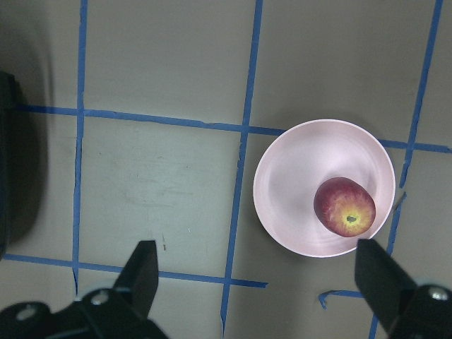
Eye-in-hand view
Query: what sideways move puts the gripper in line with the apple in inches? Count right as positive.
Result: +4.9
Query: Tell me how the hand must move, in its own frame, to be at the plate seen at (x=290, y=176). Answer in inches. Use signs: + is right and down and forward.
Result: +2.6, +1.5, +12.7
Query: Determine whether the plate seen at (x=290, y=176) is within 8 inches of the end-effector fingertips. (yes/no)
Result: No.
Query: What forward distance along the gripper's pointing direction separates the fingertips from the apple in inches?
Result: 10.0
